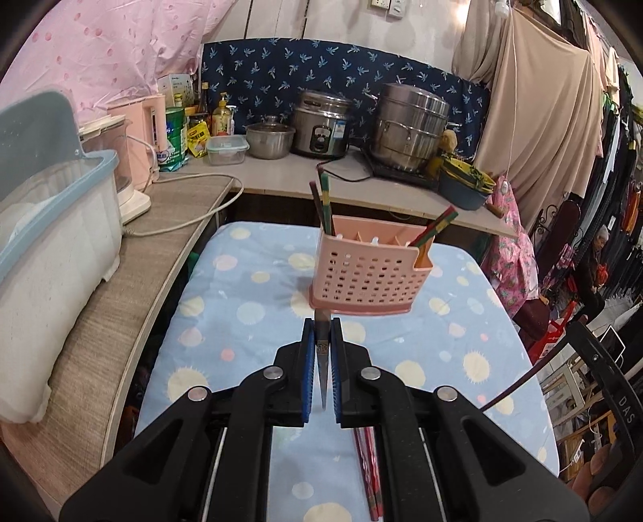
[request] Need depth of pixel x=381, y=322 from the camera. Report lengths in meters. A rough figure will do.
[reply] 0.40
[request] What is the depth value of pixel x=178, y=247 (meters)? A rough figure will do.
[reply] 0.37
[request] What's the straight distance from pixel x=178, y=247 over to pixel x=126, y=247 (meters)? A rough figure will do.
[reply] 0.11
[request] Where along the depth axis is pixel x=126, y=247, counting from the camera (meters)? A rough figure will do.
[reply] 0.35
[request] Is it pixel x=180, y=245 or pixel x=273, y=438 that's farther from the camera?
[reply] pixel x=180, y=245
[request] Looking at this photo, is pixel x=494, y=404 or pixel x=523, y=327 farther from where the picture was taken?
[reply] pixel x=523, y=327
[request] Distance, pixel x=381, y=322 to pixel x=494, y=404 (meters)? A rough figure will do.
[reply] 0.26
